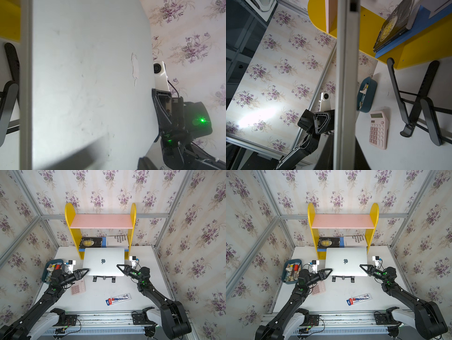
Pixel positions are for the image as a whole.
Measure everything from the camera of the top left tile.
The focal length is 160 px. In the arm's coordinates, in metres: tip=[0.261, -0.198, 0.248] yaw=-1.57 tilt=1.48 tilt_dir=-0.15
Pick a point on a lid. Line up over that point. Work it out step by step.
Lid: pixel (86, 59)
Going straight down, the gripper lands at: (94, 164)
Error right in the picture ≈ -0.046 m
Error up in the picture ≈ 0.029 m
Picture right, in the arm's axes = (cos(yaw), sin(yaw)) = (cos(-1.57), sin(-1.57)) = (0.001, -1.000)
Picture up, in the arm's axes = (-sin(yaw), cos(yaw)) = (1.000, 0.001)
Move = error right × picture right + error up × picture up = -0.046 × (0.001, -1.000) + 0.029 × (1.000, 0.001) = (0.029, 0.046) m
Target = tip + move = (0.261, -0.198) + (0.029, 0.046) = (0.290, -0.152) m
Distance to move = √(0.029² + 0.046²) = 0.054 m
Already lined up (within 0.02 m)? 0.054 ≥ 0.02, so no
